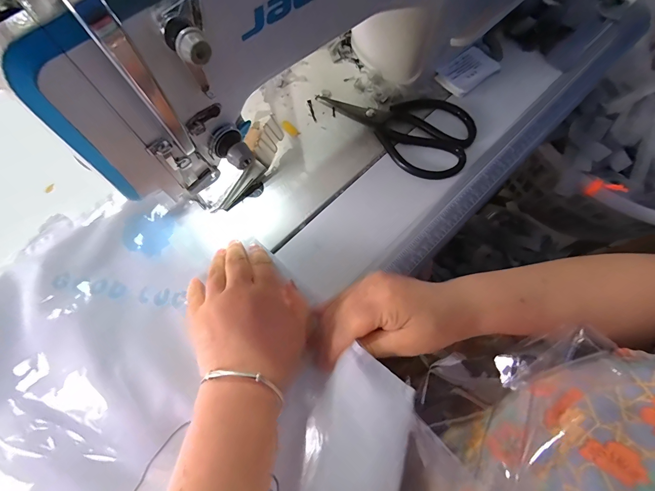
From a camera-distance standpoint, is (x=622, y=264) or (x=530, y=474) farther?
(x=622, y=264)

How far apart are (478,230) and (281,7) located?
57.2 centimetres

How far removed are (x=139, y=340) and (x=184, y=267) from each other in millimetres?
76

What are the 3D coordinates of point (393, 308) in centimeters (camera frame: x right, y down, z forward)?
(4.9, 4.7, 24.1)

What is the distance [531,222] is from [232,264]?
0.648 metres

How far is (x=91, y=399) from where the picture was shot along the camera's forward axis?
26.9cm

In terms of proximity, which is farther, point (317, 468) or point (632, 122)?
point (632, 122)

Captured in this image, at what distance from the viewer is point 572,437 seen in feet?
0.642

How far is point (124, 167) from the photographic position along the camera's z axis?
7.83 inches

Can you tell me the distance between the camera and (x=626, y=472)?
0.170m

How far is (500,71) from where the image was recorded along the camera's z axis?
15.98 inches

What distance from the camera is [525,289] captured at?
284 mm

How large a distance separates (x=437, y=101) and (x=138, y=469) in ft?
1.533

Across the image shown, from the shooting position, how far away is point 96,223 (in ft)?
1.077

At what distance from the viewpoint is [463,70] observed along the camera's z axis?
1.289ft

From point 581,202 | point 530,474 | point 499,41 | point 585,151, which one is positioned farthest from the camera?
point 581,202

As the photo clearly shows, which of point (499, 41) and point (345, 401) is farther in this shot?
point (499, 41)

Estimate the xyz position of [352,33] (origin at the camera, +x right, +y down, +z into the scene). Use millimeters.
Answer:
(31, -267, 404)

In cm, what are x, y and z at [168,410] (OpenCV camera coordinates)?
(-13.3, 13.8, 26.8)

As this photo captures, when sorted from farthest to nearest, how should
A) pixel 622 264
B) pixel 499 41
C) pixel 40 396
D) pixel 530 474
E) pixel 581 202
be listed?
pixel 581 202 > pixel 499 41 > pixel 622 264 > pixel 40 396 > pixel 530 474

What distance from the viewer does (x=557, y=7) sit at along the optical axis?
15.65 inches

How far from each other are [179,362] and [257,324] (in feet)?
0.311

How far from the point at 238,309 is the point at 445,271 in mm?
488
